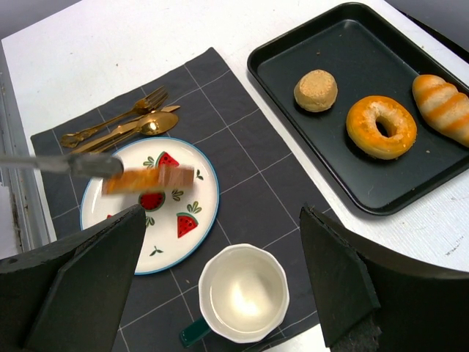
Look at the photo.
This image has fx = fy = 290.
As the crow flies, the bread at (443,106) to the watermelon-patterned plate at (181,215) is 39.2 centimetres.
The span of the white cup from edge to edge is 7.9 centimetres.
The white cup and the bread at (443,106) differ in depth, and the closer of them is the white cup.
